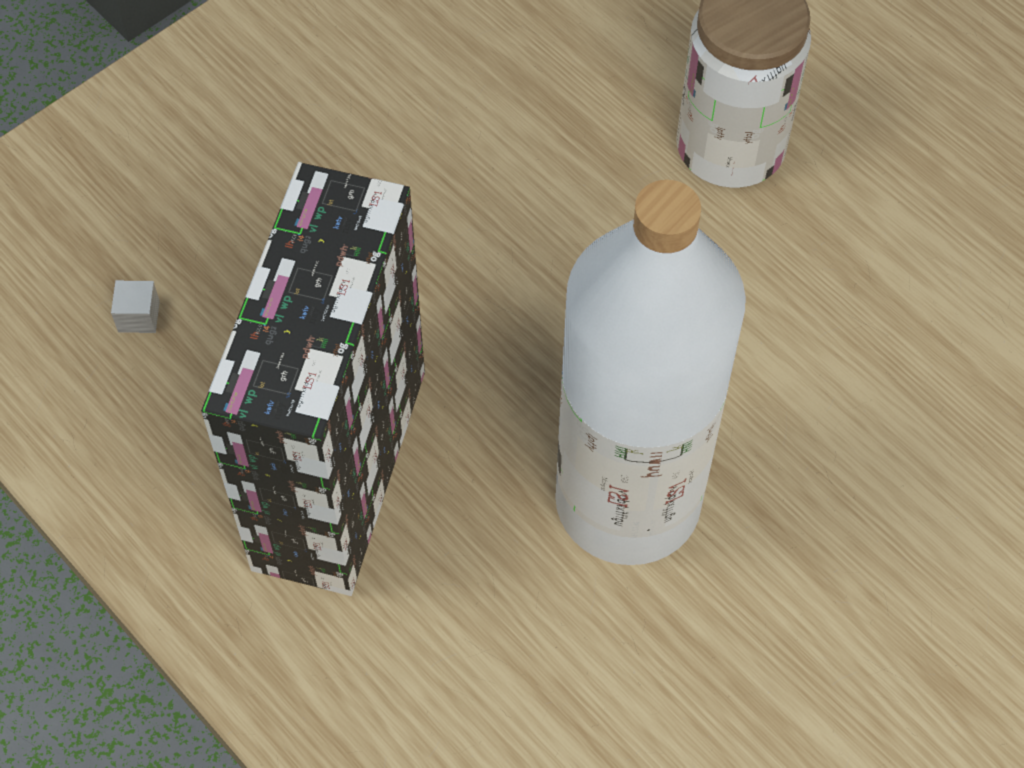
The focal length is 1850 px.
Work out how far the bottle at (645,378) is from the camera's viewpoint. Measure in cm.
89.1 cm.
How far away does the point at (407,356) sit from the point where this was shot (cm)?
107.9 cm.
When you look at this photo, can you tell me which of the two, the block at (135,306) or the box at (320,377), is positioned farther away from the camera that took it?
The block.
